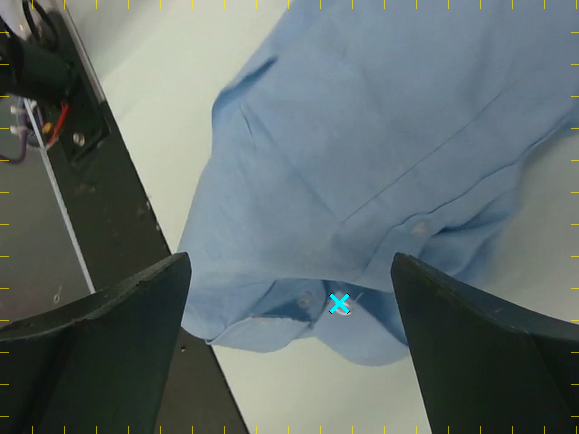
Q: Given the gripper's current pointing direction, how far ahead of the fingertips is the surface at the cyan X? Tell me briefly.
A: Approx. 2.0 centimeters.
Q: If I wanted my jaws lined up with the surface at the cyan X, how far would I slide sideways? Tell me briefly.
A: Should be 3.1 centimeters to the right.
